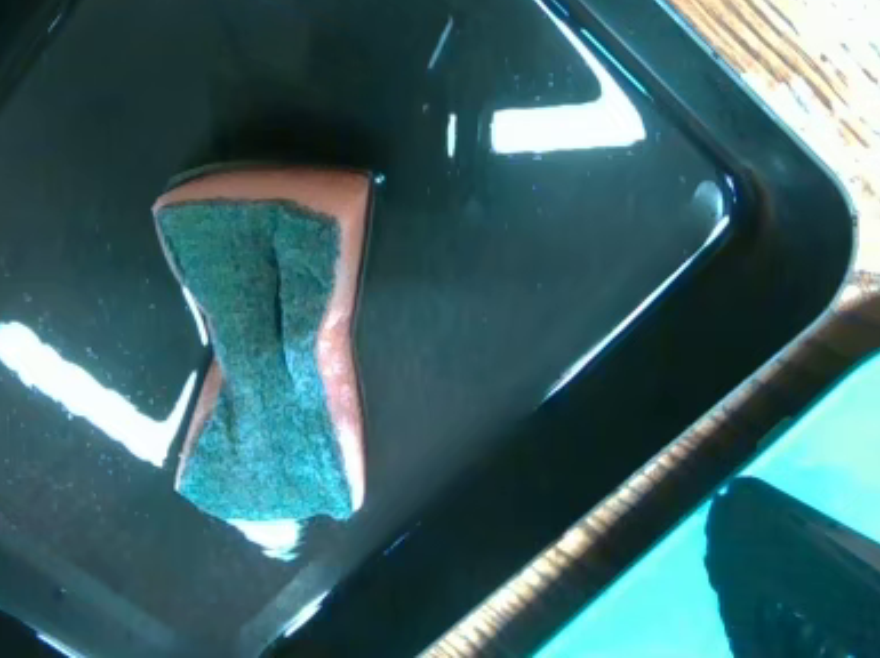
What is the forward (approach-axis) distance from the jaw tips to the waisted sponge at (x=270, y=373)? -> 7.9 centimetres.
Relative to the gripper, how far over to the left or right is the waisted sponge at (x=270, y=373)? -> Left 1.9 centimetres.
